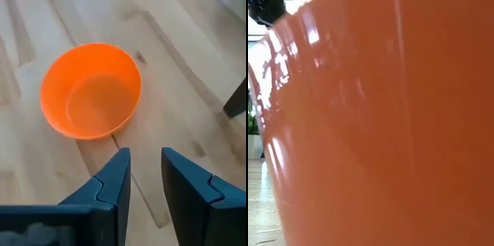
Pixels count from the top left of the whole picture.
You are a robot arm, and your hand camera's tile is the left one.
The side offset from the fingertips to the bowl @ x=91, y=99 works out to 6.2 cm left.
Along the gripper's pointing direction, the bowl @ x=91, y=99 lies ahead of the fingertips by 19.2 cm.
